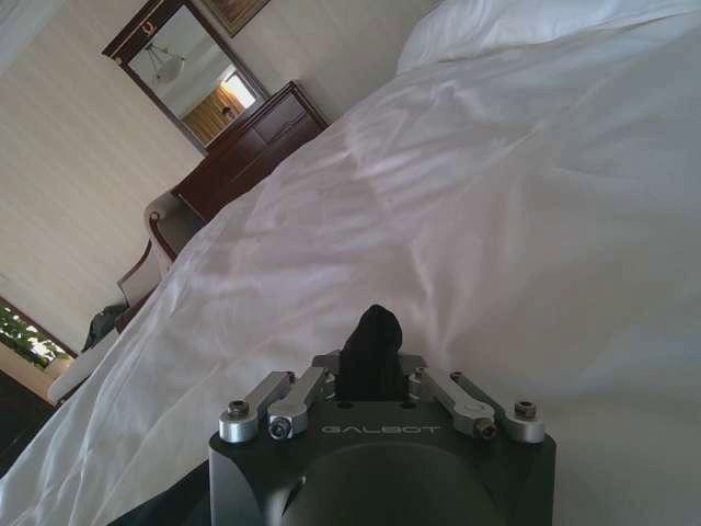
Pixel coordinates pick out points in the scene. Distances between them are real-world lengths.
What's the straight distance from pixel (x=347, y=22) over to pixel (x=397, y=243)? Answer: roughly 3.23 m
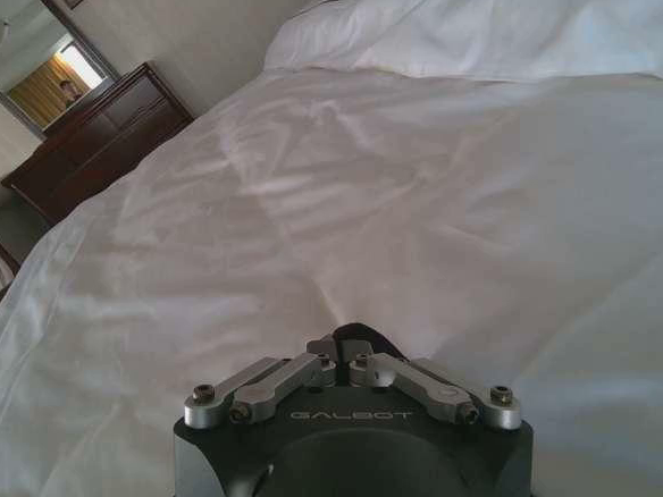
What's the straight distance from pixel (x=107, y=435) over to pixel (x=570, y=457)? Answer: roughly 0.36 m
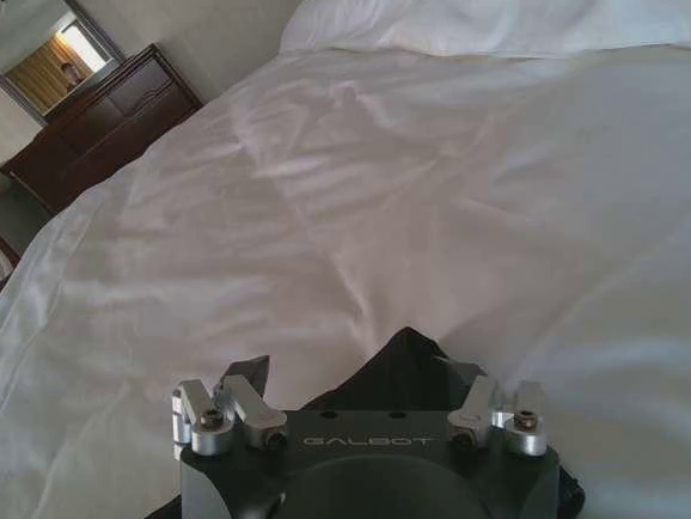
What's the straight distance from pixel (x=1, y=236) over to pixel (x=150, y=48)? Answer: roughly 1.35 m
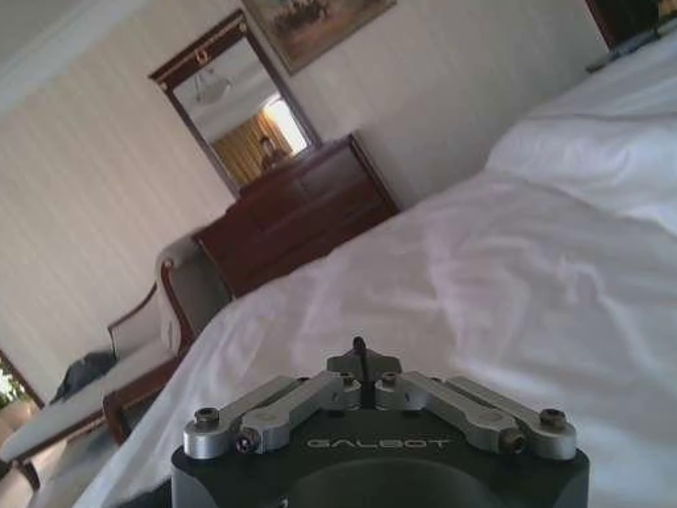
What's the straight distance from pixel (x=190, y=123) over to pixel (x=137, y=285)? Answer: roughly 1.26 m
